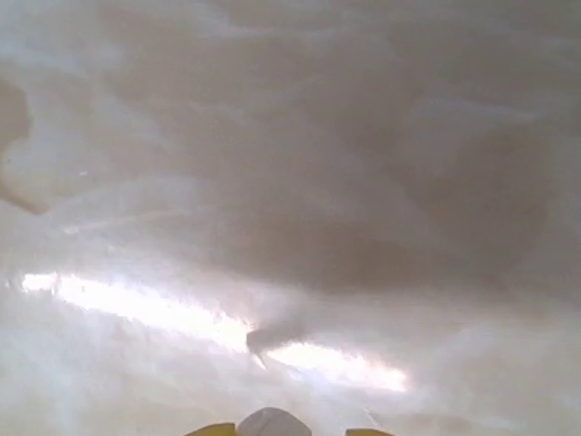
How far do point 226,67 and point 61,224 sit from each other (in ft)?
0.151

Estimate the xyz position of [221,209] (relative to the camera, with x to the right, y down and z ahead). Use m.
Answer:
(-0.013, -0.002, 0.114)

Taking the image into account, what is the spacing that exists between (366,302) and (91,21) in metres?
0.073

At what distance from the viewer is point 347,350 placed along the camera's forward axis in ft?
0.398

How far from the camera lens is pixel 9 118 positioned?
11.2 cm

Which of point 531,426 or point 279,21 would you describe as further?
point 531,426

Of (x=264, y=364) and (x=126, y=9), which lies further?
(x=264, y=364)

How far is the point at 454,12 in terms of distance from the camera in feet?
0.324

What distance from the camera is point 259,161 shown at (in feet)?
0.362

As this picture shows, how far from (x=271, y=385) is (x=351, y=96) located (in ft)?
0.205

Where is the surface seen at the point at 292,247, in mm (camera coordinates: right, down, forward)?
(0, 6, 115)

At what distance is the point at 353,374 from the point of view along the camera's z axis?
12.3cm

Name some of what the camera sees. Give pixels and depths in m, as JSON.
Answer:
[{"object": "table", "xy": [109, 90], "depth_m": 0.109}]

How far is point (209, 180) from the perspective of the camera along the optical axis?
0.369 feet

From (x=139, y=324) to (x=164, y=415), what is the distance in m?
0.023

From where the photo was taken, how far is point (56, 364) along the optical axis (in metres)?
0.129

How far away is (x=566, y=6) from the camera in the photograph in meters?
0.097
